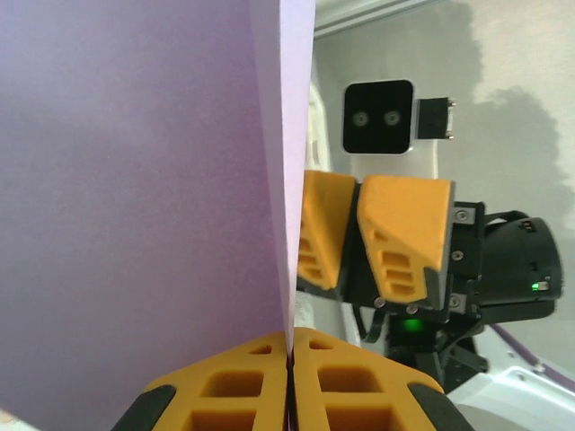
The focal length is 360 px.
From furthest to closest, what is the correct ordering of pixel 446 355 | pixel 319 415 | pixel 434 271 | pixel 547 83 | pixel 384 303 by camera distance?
pixel 547 83 > pixel 446 355 > pixel 384 303 > pixel 434 271 > pixel 319 415

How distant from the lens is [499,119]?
0.687m

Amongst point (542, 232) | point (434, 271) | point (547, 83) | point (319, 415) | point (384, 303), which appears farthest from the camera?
point (547, 83)

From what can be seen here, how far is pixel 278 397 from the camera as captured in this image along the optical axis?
0.061 meters

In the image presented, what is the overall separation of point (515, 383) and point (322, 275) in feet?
0.741

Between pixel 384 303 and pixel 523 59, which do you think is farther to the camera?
pixel 523 59

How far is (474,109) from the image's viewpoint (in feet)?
2.305

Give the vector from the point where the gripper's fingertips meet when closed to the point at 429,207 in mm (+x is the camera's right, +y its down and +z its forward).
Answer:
(50, -38, 31)

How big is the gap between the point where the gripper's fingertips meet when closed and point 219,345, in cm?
4.2

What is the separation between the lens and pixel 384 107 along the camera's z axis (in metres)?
0.204

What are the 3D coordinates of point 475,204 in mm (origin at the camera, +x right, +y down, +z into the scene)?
(102, -6, 187)

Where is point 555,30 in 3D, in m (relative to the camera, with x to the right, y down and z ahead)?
(0.501, -0.341, 0.647)

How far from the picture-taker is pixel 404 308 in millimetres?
170

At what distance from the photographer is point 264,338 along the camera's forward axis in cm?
8.4

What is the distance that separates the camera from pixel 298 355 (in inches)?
2.94

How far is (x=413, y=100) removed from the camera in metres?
0.197

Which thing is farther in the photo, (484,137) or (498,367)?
(484,137)

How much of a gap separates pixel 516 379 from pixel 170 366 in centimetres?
28.1

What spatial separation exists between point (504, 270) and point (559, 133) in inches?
23.31

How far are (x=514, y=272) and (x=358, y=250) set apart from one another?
115 millimetres

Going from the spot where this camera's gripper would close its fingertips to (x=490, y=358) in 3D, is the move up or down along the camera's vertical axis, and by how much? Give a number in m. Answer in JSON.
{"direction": "down", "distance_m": 0.081}

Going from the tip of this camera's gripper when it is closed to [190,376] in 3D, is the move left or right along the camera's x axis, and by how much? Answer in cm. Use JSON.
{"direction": "left", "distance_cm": 2.0}

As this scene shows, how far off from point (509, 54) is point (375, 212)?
75.7 centimetres

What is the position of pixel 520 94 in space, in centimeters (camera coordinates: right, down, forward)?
(45.5, -23.3, 67.2)

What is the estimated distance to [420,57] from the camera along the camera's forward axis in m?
0.737

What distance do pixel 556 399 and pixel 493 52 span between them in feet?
2.130
